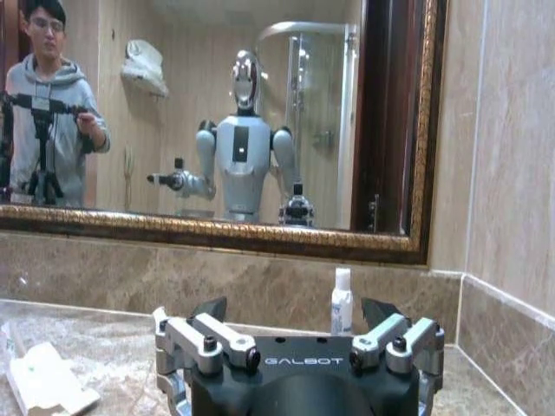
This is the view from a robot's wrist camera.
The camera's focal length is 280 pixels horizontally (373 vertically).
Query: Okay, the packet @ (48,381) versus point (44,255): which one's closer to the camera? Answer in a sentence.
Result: Between point (44,255) and the packet @ (48,381), the nearer to the camera turns out to be the packet @ (48,381).
